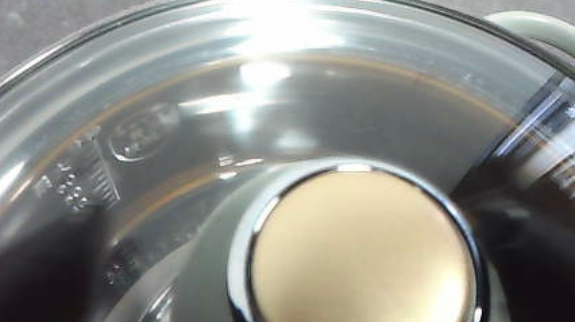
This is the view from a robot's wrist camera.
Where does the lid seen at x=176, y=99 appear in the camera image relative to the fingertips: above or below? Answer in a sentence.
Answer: In the camera image, the lid seen at x=176, y=99 is above the fingertips.
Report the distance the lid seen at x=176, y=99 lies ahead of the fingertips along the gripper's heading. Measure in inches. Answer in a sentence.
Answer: Looking down the gripper's axis, the fingertips are behind the lid seen at x=176, y=99 by 3.1 inches.
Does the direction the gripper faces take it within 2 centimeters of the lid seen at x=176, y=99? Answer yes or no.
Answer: no
